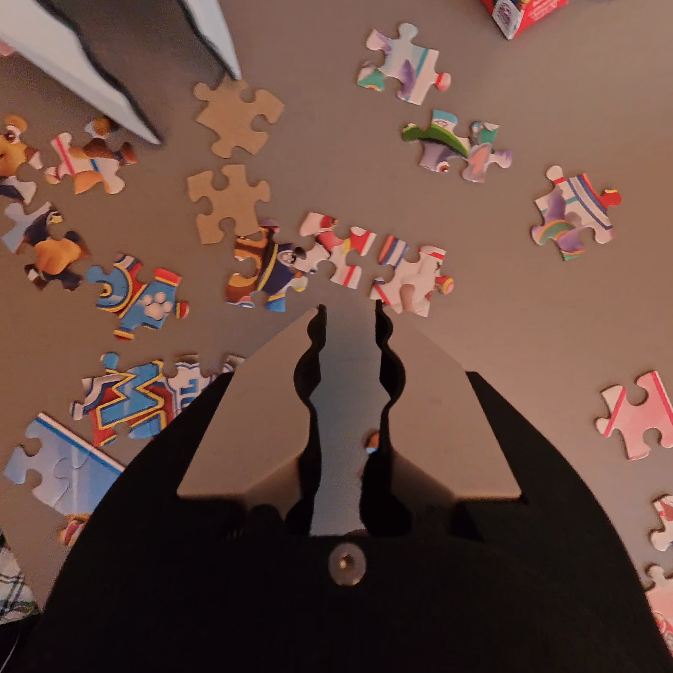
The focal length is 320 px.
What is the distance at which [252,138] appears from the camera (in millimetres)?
186

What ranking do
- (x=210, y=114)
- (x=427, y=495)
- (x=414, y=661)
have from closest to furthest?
(x=414, y=661) < (x=427, y=495) < (x=210, y=114)

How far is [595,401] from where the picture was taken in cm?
17.3

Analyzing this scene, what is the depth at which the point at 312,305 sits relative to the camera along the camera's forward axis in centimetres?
18.3

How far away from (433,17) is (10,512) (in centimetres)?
36.3

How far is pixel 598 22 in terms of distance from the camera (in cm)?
17.8

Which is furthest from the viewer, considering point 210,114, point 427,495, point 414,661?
point 210,114

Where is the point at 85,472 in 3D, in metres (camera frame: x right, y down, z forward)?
(-0.137, 0.074, 0.185)

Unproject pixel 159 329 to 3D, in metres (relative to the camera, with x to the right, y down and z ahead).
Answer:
(-0.098, -0.004, 0.186)

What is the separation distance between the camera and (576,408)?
17.3cm

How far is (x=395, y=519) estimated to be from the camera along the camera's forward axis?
17.6 centimetres

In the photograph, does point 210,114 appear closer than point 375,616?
No

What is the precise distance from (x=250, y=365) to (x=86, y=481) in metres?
0.159

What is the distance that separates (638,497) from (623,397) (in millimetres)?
55

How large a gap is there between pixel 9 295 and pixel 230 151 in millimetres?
147

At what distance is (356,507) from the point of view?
17.8 cm

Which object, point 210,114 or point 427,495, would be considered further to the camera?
point 210,114

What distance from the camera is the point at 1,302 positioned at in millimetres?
190

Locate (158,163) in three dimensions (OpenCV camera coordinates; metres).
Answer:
(-0.100, -0.098, 0.189)

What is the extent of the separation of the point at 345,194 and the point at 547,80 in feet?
0.431

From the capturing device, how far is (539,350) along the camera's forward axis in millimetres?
175

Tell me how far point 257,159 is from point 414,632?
0.208 metres
